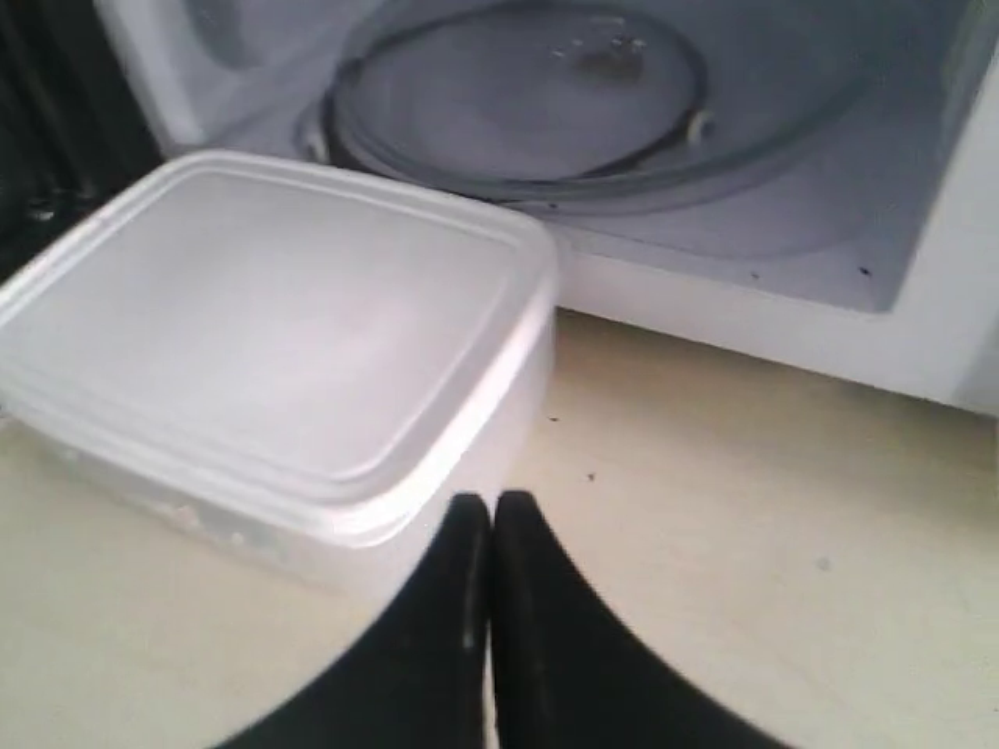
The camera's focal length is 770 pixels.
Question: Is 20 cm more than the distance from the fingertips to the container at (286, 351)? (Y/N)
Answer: Y.

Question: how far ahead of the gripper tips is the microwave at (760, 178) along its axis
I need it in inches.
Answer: 8 in from the fingertips.

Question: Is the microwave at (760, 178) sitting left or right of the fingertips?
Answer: I'd say right.

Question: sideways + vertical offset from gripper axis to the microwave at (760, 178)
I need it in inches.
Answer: It's 4 in right and 1 in up in the gripper's frame.

